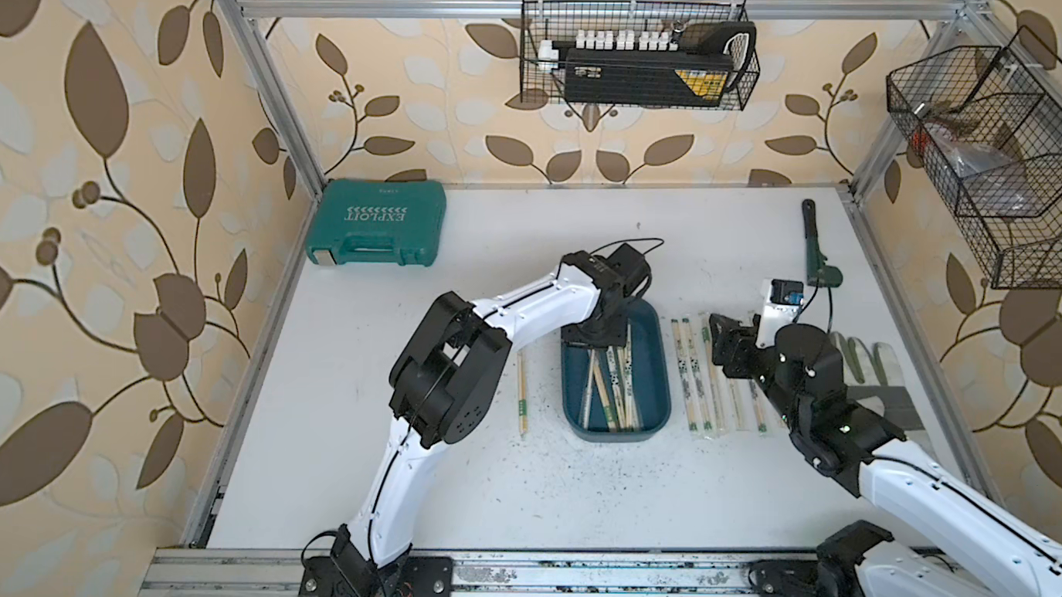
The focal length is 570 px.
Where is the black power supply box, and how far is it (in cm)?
(594, 77), 85.1 cm
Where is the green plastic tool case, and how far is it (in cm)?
(398, 222), 111.0 cm
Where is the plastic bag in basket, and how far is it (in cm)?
(967, 155), 74.6 cm
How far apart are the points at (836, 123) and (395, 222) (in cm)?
88.5
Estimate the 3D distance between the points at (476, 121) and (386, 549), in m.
0.769
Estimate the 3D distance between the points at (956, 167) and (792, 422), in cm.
40.2
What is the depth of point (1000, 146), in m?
0.827
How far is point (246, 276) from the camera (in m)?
1.010
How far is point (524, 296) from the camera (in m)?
0.627
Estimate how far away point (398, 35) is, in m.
0.993
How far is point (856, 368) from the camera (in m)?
0.949
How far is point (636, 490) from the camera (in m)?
0.841
